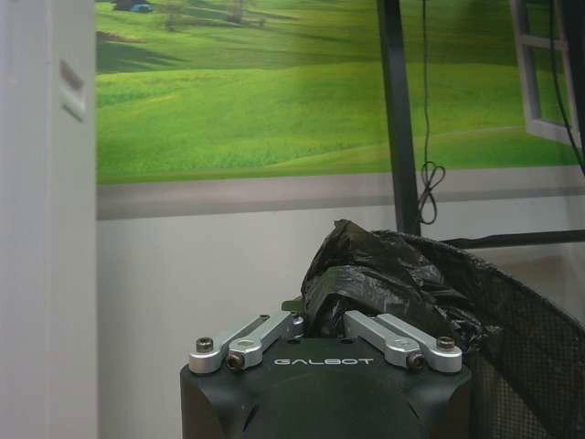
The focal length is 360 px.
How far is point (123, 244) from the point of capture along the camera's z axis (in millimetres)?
849

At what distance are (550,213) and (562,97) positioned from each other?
0.337 metres

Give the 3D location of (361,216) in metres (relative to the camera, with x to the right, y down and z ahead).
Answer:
(0.175, -0.025, 0.915)

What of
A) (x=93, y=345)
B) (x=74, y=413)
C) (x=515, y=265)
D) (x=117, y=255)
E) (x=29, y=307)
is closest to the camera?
(x=29, y=307)

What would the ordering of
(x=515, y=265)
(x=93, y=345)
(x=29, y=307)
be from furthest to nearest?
1. (x=515, y=265)
2. (x=93, y=345)
3. (x=29, y=307)

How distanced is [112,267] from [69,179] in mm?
369

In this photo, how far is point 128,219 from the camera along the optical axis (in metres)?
0.855

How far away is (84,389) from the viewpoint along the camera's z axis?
1.787 ft

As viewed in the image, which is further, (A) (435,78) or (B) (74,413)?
(A) (435,78)

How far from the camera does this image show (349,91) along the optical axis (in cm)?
94.5

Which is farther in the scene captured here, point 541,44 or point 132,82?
point 541,44

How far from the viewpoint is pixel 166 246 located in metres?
0.859

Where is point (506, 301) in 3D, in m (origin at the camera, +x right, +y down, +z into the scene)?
(0.151, 0.053, 0.252)

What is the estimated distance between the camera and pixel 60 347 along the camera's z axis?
477mm

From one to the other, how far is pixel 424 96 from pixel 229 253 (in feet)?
2.175

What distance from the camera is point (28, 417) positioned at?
40.4cm

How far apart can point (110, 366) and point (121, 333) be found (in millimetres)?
76

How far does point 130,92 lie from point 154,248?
1.277 feet

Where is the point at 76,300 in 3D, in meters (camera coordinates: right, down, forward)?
(-0.318, 0.109, 0.528)

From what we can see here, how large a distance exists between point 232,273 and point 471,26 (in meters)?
0.942

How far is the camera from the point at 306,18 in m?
0.952

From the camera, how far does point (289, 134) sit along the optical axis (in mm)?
916

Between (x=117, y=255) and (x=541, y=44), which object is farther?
(x=541, y=44)
